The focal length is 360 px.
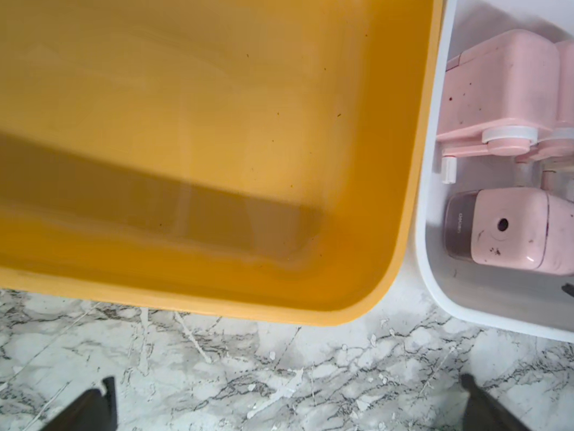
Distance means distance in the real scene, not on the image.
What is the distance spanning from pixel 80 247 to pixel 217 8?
16.4 cm

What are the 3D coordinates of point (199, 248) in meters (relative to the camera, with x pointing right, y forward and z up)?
(-0.057, 0.234, -0.020)

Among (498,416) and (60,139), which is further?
(60,139)

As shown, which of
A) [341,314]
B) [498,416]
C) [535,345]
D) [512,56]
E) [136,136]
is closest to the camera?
[498,416]

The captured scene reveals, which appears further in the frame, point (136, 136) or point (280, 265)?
point (280, 265)

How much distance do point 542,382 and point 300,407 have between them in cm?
26.5

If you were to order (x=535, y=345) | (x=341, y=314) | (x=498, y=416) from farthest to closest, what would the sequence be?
(x=535, y=345) > (x=341, y=314) > (x=498, y=416)

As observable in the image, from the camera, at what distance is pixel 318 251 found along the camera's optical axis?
264 millimetres

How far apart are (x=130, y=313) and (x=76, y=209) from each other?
66 millimetres

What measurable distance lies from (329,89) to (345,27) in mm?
49

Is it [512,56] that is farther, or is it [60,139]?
[512,56]

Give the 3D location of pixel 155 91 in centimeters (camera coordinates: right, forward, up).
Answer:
(-8.3, 22.2, 7.3)

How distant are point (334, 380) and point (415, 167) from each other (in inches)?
6.27

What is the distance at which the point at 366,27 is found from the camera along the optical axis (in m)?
0.277

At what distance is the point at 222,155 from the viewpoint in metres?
0.239

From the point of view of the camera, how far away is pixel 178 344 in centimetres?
23.1

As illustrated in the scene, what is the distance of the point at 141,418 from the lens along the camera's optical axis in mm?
223

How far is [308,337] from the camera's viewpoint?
26.7cm

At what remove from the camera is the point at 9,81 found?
192 mm

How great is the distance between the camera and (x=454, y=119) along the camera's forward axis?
11.08 inches

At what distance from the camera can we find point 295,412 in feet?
0.865

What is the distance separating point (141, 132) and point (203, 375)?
0.150 meters

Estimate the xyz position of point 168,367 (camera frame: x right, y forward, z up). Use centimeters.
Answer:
(-7.4, 22.9, -8.8)
